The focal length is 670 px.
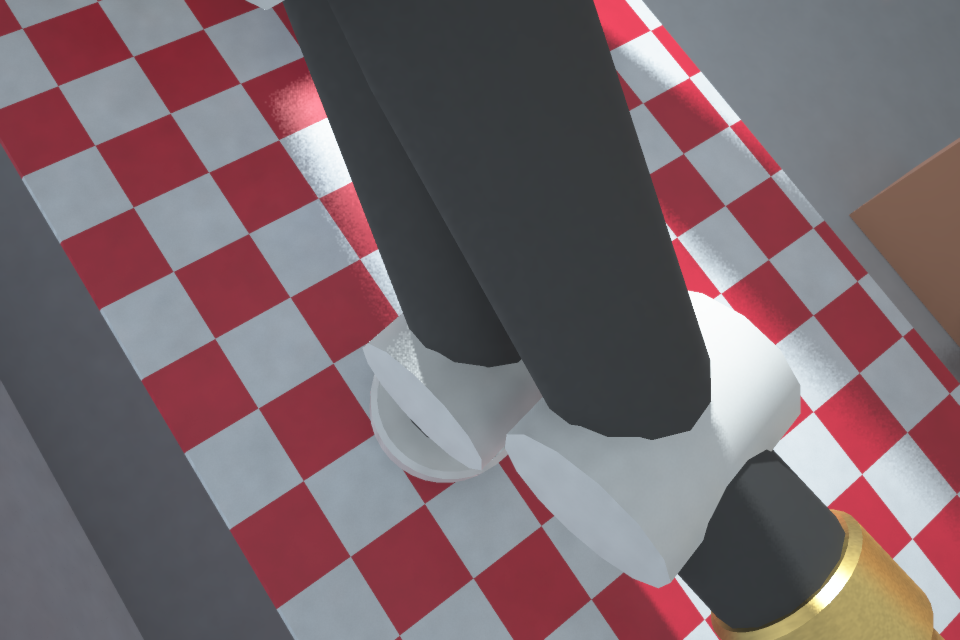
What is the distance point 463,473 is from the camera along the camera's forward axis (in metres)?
0.411

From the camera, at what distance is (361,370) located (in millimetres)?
453

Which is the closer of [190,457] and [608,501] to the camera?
[608,501]

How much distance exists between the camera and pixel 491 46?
0.469 ft

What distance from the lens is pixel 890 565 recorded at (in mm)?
237

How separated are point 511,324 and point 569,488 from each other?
0.071m

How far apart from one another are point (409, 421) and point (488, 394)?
14.9 cm

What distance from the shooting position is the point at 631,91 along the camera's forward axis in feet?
1.861

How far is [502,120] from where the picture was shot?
15.2cm

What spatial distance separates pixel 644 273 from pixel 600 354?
1.06 inches

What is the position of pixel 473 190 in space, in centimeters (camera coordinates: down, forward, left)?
(-3.2, 16.7, 0.2)

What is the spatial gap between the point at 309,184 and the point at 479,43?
14.59 inches

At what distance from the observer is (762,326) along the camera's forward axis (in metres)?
0.519

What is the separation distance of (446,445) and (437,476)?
99mm

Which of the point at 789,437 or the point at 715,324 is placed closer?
the point at 715,324

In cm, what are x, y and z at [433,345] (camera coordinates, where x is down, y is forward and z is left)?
(1.0, 27.0, 1.9)

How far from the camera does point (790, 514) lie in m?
0.232

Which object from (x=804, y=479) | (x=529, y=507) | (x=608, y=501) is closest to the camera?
(x=608, y=501)

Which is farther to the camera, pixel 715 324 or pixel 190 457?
pixel 190 457

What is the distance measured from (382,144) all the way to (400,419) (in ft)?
0.838

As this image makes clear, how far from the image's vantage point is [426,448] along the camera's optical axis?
16.14 inches

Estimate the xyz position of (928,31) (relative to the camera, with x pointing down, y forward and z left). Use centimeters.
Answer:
(-68.2, 158.9, -106.0)

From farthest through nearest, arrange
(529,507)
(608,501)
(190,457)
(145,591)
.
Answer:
(145,591) > (529,507) > (190,457) > (608,501)
